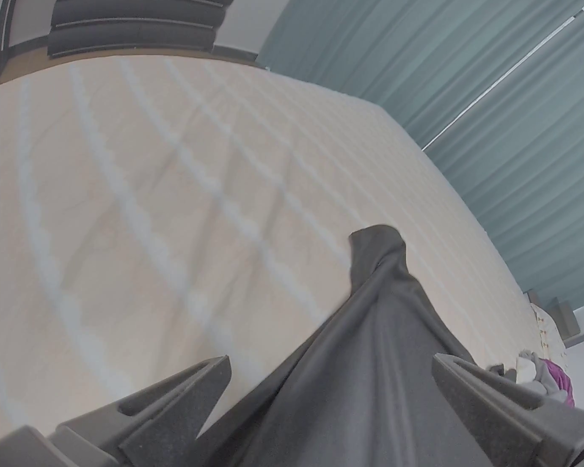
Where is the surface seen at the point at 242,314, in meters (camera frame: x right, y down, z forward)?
(-0.039, 0.060, 0.160)

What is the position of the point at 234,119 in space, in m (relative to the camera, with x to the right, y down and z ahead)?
(-0.086, -0.163, 0.300)

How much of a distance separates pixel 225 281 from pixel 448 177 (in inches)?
59.85

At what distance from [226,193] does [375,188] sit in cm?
28.3

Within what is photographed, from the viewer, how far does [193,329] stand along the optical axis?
13.7 cm

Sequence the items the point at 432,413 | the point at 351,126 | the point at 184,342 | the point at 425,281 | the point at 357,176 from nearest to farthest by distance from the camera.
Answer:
1. the point at 184,342
2. the point at 432,413
3. the point at 425,281
4. the point at 357,176
5. the point at 351,126

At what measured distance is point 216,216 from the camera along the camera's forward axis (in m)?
0.196

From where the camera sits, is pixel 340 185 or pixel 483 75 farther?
pixel 483 75

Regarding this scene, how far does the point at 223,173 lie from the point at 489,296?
2.244ft

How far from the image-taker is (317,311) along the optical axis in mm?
190

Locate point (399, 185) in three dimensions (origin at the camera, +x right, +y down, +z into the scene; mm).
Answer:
(246, -116, 471)

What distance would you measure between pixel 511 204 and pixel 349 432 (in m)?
1.595

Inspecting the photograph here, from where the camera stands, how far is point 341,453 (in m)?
0.114

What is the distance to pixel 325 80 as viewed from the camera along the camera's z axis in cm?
152.4

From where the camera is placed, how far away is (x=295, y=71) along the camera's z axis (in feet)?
5.447

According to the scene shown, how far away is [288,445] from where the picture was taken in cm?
11.0

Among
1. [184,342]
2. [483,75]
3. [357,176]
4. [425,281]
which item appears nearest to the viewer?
[184,342]

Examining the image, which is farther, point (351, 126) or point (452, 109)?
point (452, 109)

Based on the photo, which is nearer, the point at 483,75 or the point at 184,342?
the point at 184,342

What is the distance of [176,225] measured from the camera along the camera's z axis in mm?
174

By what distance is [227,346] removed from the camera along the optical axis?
0.466ft

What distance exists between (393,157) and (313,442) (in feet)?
2.163

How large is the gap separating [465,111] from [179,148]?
151.3 cm
